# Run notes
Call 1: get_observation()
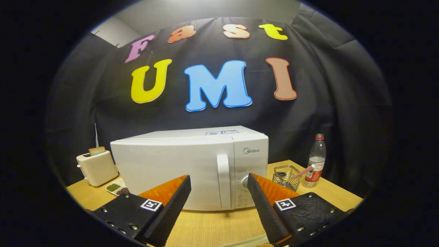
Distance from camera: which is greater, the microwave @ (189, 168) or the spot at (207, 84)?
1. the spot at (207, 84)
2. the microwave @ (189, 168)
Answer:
1. the spot at (207, 84)
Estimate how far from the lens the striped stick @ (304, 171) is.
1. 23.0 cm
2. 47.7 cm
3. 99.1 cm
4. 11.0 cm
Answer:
1. 23.0 cm
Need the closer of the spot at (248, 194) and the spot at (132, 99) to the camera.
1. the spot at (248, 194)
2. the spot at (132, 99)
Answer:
1. the spot at (248, 194)
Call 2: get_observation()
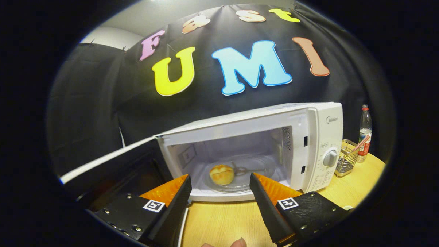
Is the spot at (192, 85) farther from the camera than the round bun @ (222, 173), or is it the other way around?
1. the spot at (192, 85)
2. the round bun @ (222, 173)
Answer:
1. the spot at (192, 85)
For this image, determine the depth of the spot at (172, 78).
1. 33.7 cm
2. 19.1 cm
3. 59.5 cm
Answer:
3. 59.5 cm
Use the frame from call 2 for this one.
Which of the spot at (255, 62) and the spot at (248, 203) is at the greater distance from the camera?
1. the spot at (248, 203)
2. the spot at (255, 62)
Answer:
2. the spot at (255, 62)
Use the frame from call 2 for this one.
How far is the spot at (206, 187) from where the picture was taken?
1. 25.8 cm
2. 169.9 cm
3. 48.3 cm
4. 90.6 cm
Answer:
1. 25.8 cm
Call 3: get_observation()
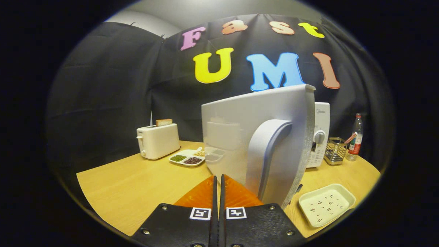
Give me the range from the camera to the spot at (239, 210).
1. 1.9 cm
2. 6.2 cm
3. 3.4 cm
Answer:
2. 6.2 cm
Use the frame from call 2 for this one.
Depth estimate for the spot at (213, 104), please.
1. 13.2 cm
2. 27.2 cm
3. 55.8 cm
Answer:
3. 55.8 cm
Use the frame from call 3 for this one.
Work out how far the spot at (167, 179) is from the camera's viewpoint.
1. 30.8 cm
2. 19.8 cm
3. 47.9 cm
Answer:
1. 30.8 cm
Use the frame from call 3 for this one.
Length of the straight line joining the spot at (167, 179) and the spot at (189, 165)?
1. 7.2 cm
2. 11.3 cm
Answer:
2. 11.3 cm
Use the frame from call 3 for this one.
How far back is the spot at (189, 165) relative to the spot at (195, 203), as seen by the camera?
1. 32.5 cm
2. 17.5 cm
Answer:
1. 32.5 cm
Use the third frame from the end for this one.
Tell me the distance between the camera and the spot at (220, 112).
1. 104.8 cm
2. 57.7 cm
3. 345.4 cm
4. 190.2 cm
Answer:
2. 57.7 cm
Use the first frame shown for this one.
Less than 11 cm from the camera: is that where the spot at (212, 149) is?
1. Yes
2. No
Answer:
2. No
